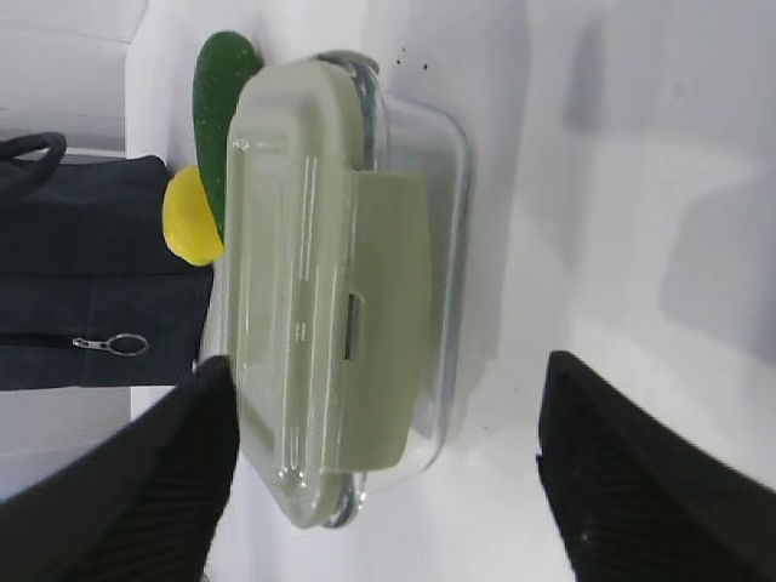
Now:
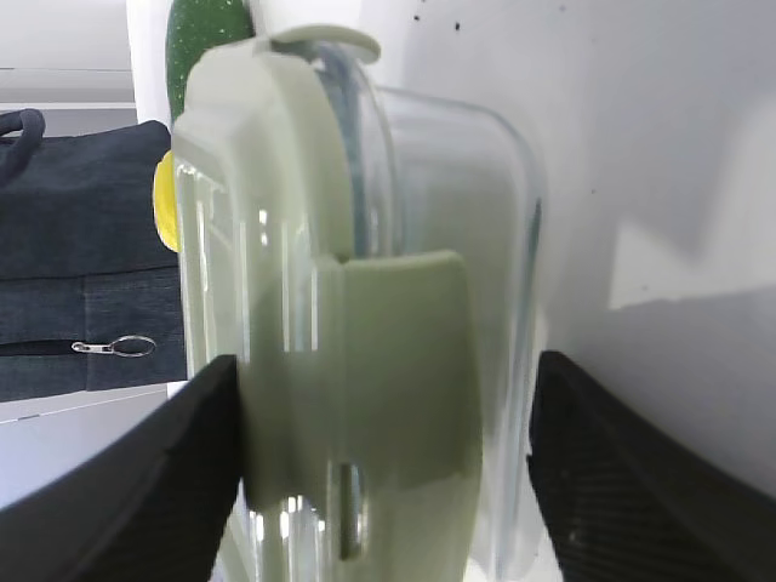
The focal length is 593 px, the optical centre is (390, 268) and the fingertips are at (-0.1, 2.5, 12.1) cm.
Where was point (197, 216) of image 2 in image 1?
[244, 183]
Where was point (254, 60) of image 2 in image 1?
[311, 64]
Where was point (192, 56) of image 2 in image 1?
[215, 91]
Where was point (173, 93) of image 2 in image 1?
[198, 120]
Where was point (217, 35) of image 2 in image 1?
[234, 77]
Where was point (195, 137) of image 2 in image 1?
[255, 121]
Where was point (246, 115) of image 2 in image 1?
[305, 96]
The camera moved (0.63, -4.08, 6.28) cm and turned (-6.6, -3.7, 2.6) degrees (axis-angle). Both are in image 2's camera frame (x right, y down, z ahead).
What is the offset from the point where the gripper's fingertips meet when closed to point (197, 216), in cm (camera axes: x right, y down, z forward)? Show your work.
Match in image 1: (244, 183)
Lens distortion: small
Corrected for the turn = (244, 183) rotated by (6.6, 3.7, -2.6) degrees = (276, 120)
Shift in y = 120 − 216 = -96 px
Pixels from centre = 120 − 268 = -148 px
Depth = (focal length × move down − pixels from centre × move ahead) / shift = (593 × (-4.08) − (-148) × 6.28) / (-96) = (-2419.44 − (-929.44)) / (-96) = -1490 / (-96) = 15.5 cm
Right of the camera = (x − centre x) × depth / focal length = (197 − 390) × 15.5 / 593 = -5.0 cm
Down from the camera = (y − centre y) × depth / focal length = (216 − 268) × 15.5 / 593 = -1.4 cm
Offset = (right, down, depth) − fingertips = (-5.0, -1.4, 15.5) − (-0.1, 2.5, 12.1) = (-4.9, -3.9, 3.4) cm
Would the fingertips close on that exact spot? no
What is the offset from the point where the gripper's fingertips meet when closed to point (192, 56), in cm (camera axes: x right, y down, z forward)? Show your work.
Match in image 1: (215, 91)
Lens distortion: small
Corrected for the turn = (215, 91) rotated by (6.6, 3.7, -2.6) degrees = (240, 25)
Shift in x = 240 − 192 = 48 px
Pixels from centre = 240 − 390 = -150 px
Depth = (focal length × move right − pixels from centre × move ahead) / shift = (593 × 0.63 − (-150) × 6.28) / 48 = (373.59 − (-942)) / 48 = 1315.59 / 48 = 27.4 cm
Right of the camera = (x − centre x) × depth / focal length = (192 − 390) × 27.4 / 593 = -9.1 cm
Down from the camera = (y − centre y) × depth / focal length = (56 − 268) × 27.4 / 593 = -9.8 cm
Offset = (right, down, depth) − fingertips = (-9.1, -9.8, 27.4) − (-0.1, 2.5, 12.1) = (-9.0, -12.3, 15.3) cm
Would the fingertips close on that exact spot? no
